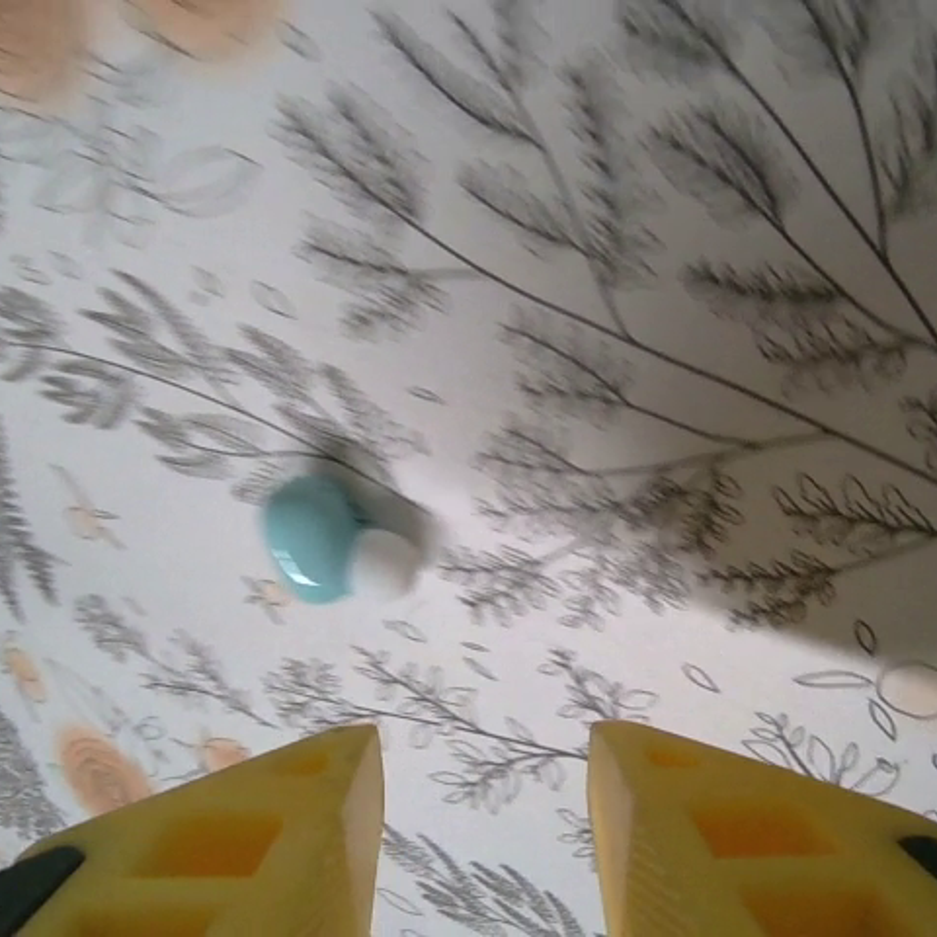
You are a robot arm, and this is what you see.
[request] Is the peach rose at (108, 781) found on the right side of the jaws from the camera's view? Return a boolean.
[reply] False
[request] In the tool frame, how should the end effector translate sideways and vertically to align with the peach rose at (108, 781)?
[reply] Left 10.3 cm, then down 9.6 cm.
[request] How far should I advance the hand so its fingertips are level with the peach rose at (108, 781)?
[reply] About 8.4 cm.
